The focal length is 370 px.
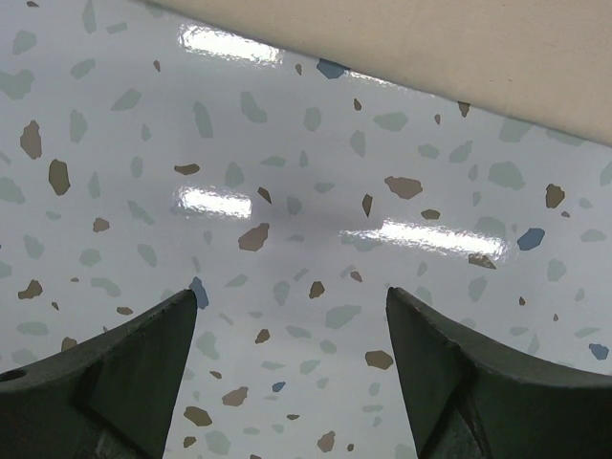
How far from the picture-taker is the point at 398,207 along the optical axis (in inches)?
8.17

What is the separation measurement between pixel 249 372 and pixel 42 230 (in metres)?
0.15

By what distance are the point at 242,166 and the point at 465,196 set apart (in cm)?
12.3

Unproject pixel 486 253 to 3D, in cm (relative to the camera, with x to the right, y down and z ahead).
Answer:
(10.0, 1.2, 21.4)

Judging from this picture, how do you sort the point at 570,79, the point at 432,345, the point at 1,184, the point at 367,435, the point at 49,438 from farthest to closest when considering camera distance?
the point at 367,435
the point at 1,184
the point at 570,79
the point at 432,345
the point at 49,438

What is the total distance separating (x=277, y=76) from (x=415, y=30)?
0.07 m

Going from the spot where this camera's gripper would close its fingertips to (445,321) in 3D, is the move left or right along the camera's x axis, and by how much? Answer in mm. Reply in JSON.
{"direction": "right", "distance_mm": 46}

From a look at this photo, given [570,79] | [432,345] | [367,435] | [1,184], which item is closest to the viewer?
[432,345]

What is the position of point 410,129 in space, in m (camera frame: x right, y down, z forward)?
(0.051, -0.054, 0.193)

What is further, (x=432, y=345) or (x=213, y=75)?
(x=213, y=75)

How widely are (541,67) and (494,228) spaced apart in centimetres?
8.4

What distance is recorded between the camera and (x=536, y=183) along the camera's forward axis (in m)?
0.20

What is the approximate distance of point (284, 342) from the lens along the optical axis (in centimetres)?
24.0

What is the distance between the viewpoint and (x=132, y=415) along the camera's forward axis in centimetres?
9.2

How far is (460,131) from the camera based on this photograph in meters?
0.19

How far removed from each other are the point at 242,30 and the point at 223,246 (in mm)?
115

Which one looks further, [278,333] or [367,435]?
[367,435]

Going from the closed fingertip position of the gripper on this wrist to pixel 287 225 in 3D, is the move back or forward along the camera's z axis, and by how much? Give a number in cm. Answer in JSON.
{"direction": "forward", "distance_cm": 6.6}

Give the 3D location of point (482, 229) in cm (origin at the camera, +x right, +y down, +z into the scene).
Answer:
(9.6, -0.2, 20.9)

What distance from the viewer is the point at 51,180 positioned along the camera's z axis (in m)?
0.21

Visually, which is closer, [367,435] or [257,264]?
[257,264]

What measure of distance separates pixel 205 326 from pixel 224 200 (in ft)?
0.28

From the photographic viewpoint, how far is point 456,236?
21.2 centimetres

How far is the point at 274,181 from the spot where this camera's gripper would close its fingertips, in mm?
79

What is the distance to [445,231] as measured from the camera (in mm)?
211

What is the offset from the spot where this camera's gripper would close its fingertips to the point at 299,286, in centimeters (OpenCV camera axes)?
(0.1, 0.8, 7.8)

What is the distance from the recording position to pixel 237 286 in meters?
0.23
